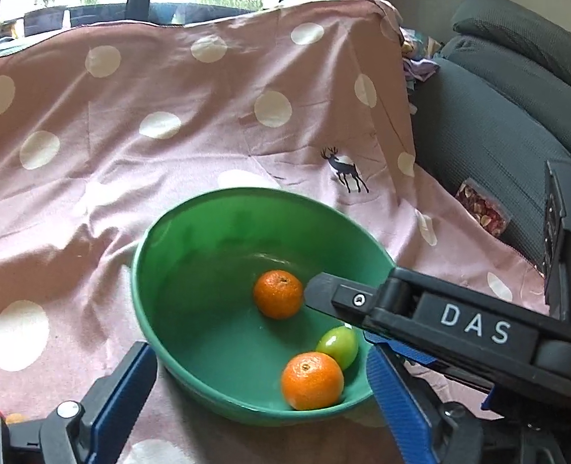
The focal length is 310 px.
Is pixel <103, 69> nearer than 930 mm to the camera or not? True or false?

true

How far into the scene is pixel <148, 33>, counting from the camera? Answer in mm.

444 mm

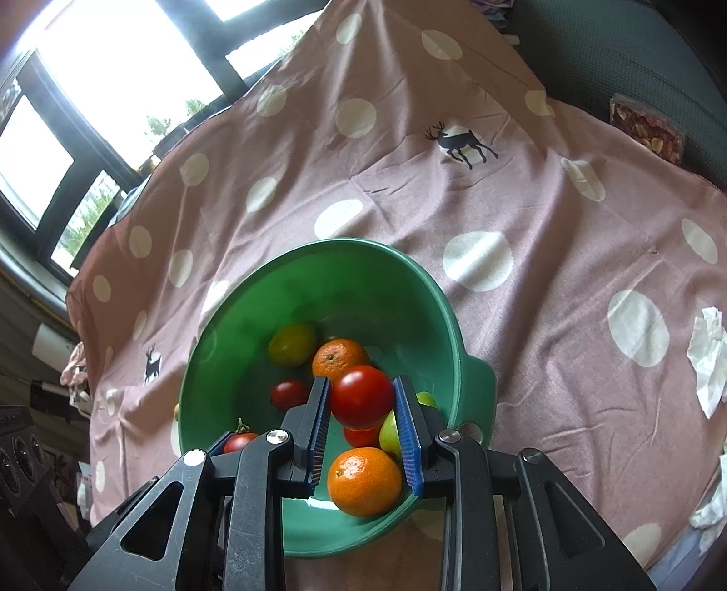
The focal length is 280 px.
Is pixel <276, 396> nearer than 100 mm to the camera or not? True or false?

false

How far into the scene is pixel <413, 82>, counting from the camera? Answer in mm.

292 mm

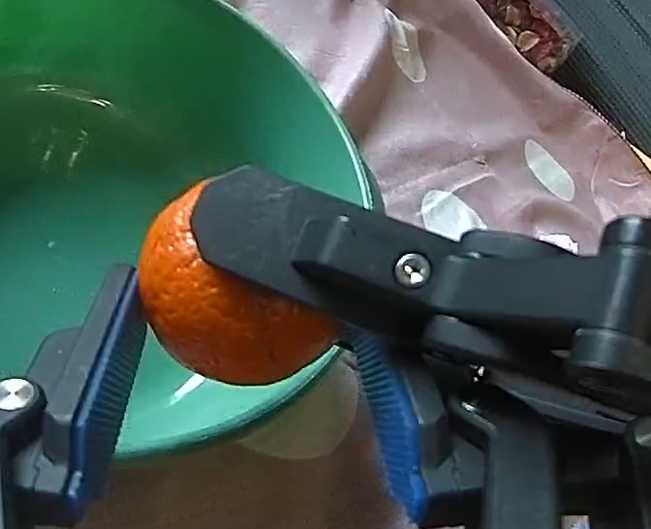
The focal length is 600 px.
Is pixel <166, 14> nearer than 100 mm to the camera or not? True or false?

false

How far into the scene is pixel <377, 10>, counting from the camera? Answer in mm.

456 mm

